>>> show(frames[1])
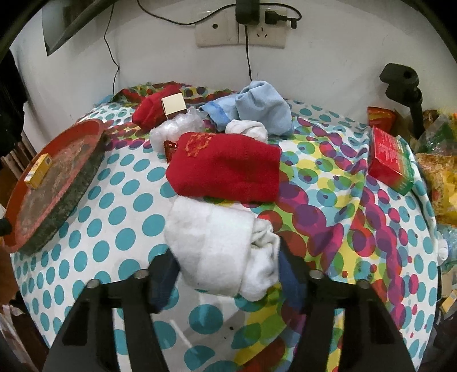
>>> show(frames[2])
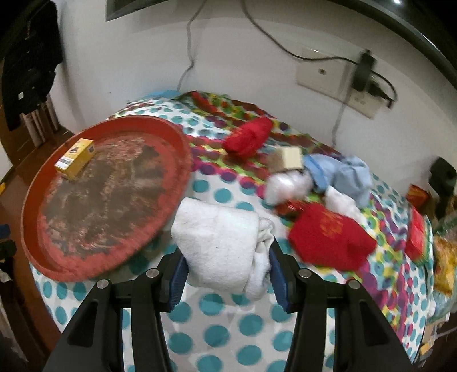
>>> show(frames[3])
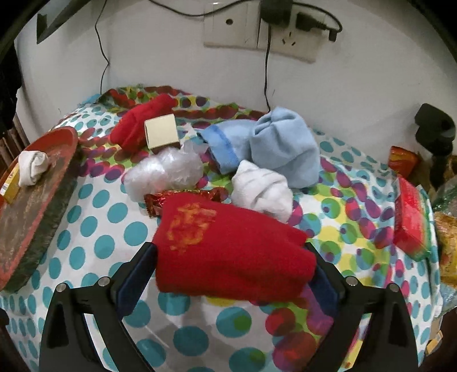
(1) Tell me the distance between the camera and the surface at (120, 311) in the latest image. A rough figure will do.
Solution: Approx. 2 inches
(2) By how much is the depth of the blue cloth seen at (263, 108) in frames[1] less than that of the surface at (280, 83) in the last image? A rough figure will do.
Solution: 1 inch
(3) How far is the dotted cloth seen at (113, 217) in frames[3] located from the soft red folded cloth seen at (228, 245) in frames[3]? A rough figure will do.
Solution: Approx. 5 inches
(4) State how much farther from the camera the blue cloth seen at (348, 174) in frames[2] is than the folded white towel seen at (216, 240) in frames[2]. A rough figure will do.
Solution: Approx. 4 inches
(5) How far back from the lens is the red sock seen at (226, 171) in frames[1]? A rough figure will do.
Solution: Approx. 6 inches
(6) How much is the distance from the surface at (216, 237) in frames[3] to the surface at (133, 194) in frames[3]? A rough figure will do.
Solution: Approx. 4 inches
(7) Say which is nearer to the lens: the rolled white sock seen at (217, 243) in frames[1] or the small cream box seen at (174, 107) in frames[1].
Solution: The rolled white sock
